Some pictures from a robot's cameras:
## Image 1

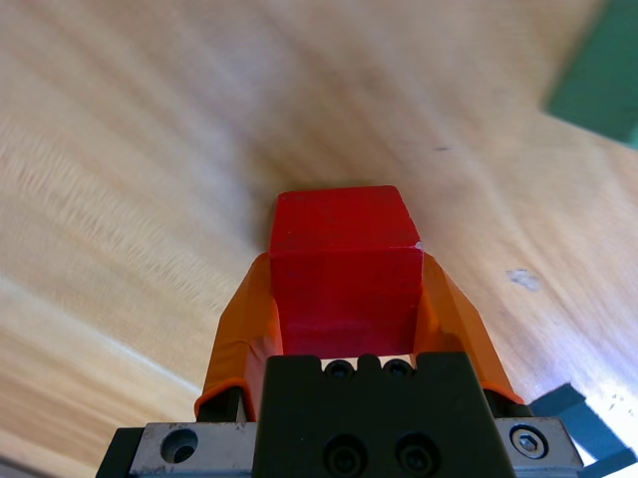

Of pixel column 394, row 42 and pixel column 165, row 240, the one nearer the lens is pixel column 394, row 42.
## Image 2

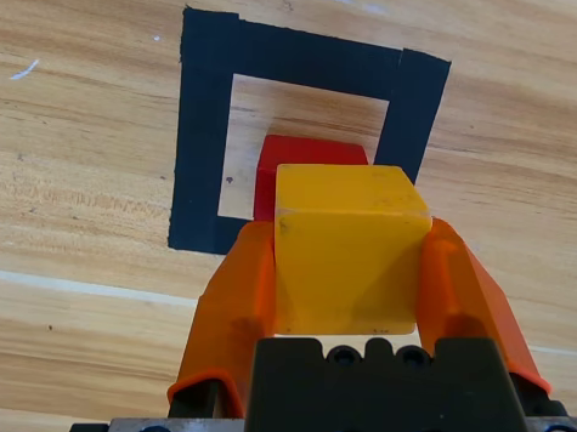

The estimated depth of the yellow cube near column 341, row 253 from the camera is 13 centimetres.
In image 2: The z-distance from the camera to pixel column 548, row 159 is 19 centimetres.
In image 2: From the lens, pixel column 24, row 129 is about 20 centimetres away.
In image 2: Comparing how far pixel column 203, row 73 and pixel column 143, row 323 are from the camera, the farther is pixel column 143, row 323.
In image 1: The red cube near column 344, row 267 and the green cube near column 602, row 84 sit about 10 centimetres from each other.
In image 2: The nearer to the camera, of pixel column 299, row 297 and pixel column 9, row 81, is pixel column 299, row 297.
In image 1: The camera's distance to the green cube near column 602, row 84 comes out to 12 centimetres.
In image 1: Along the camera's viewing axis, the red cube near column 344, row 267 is 11 centimetres out.
